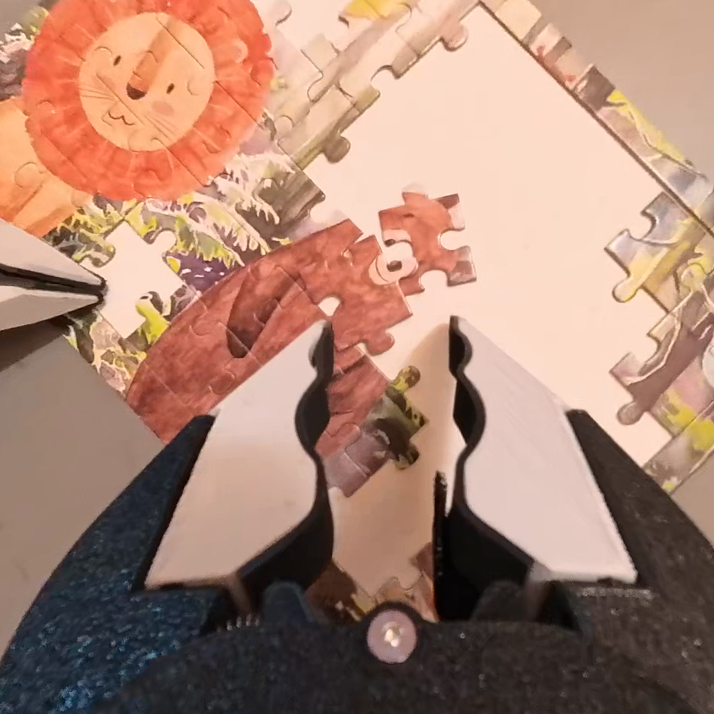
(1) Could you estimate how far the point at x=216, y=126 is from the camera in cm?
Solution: It's 17.2 cm away.
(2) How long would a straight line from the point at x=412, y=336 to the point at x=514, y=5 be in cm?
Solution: About 13.3 cm, straight-line.
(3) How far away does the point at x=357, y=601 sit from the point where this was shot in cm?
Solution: Its depth is about 15.7 cm.
